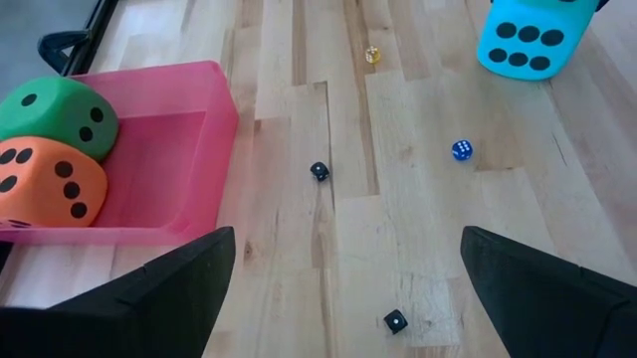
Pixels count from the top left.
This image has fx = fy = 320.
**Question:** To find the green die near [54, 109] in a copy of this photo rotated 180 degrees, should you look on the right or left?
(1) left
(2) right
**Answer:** 2

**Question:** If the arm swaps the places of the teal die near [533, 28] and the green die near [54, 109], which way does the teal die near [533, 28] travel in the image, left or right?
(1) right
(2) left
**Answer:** 2

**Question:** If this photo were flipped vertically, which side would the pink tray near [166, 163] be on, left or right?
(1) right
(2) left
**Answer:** 2

